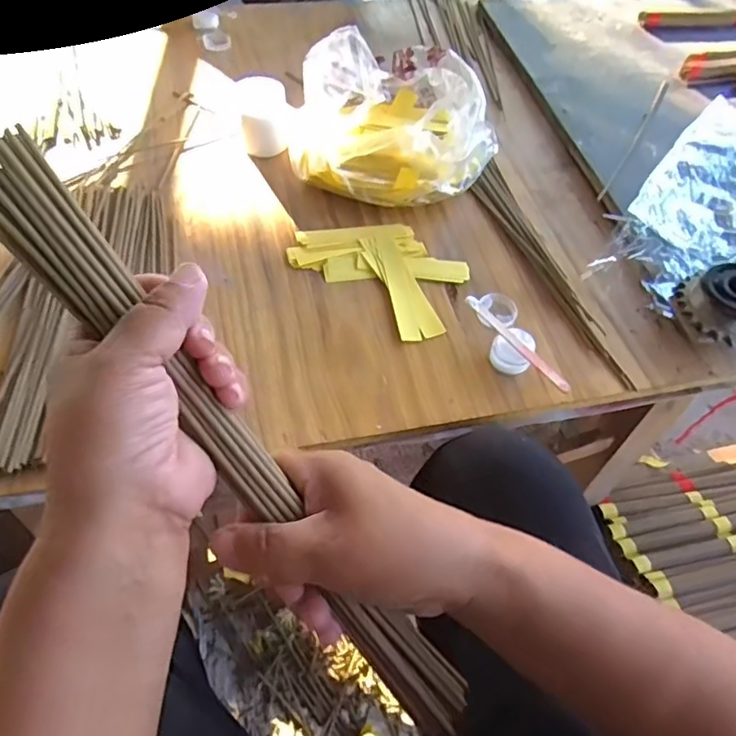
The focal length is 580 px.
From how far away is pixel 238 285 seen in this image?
1.825ft

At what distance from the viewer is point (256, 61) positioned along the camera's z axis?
0.80 m

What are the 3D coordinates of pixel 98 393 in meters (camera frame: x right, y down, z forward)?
(-0.097, 0.009, 0.209)

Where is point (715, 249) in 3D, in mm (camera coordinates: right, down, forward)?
(346, -118, 577)

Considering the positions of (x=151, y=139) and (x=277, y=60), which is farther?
(x=277, y=60)

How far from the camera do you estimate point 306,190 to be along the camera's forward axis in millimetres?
635

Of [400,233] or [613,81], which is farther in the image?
[613,81]

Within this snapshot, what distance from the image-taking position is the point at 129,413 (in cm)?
21.3

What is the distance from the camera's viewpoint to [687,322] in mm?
534

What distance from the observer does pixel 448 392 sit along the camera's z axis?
0.50 m

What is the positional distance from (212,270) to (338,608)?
0.39m

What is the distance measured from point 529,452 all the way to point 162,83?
2.112ft

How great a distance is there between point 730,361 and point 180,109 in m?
0.67

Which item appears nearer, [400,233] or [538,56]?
[400,233]

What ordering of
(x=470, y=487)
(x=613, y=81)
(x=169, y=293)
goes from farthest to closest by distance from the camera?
(x=613, y=81)
(x=470, y=487)
(x=169, y=293)

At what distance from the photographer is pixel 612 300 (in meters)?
0.57

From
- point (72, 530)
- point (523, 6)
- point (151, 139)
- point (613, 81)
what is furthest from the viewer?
point (523, 6)

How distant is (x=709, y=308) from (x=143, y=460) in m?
0.50

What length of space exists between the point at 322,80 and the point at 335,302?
0.29 meters

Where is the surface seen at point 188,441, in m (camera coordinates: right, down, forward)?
(-0.075, 0.031, 0.240)

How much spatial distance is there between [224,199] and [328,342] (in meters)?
0.22

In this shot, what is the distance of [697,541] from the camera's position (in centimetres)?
79.7

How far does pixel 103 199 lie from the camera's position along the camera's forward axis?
0.60 meters
